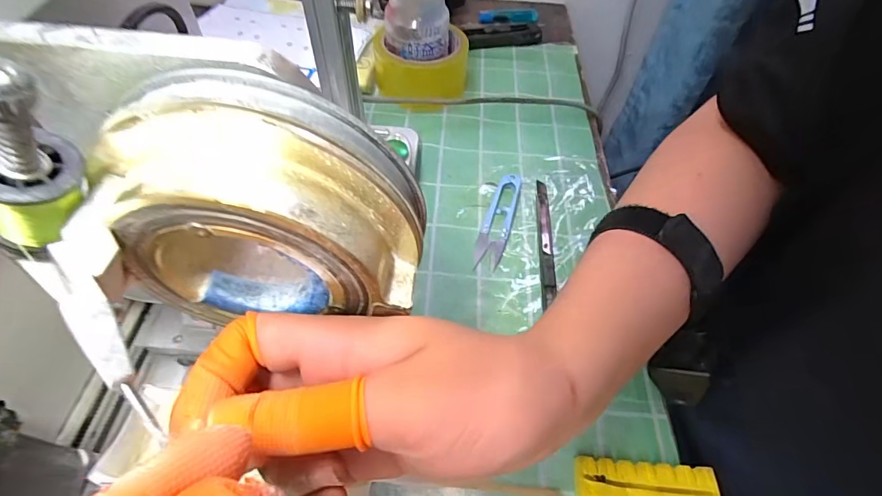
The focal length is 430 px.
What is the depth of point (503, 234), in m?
0.36
